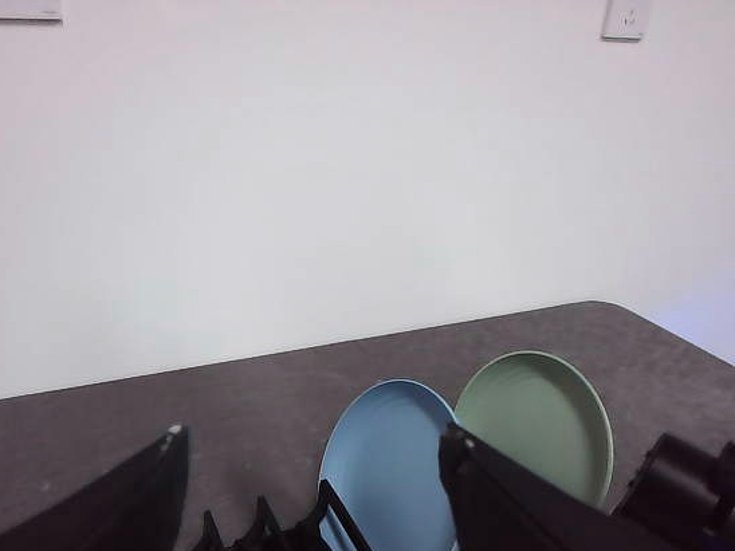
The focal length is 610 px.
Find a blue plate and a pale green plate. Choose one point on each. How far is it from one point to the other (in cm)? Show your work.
Blue plate: pixel (393, 488), depth ≈ 59.2 cm
Pale green plate: pixel (538, 426), depth ≈ 63.9 cm
Difference across the image ≈ 16.6 cm
Depth difference = 63.9 − 59.2 = 4.7 cm
Distance = √(difference across the image² + depth difference²) = √(16.6² + 4.7²) = 17.3 cm
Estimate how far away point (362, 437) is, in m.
0.631
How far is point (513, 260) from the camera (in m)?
1.083
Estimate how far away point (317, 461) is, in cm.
74.2
